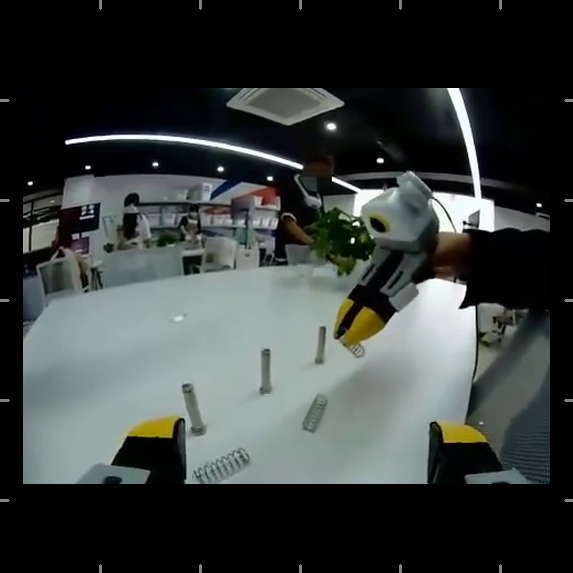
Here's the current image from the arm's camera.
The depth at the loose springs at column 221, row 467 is 15 centimeters.
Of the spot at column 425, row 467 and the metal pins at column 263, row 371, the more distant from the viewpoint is the metal pins at column 263, row 371.
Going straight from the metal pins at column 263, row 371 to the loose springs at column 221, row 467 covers 13 centimeters.
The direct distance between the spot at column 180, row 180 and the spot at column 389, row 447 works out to 501 centimeters.
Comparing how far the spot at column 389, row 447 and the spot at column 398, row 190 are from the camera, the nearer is the spot at column 389, row 447.
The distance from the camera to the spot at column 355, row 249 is 87 centimeters.
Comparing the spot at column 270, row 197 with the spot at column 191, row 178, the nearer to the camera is the spot at column 191, row 178.
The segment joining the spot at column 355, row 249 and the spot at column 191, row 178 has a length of 443 centimeters.
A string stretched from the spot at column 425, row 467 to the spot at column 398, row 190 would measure 28 centimeters.
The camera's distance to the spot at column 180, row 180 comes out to 402 centimeters.
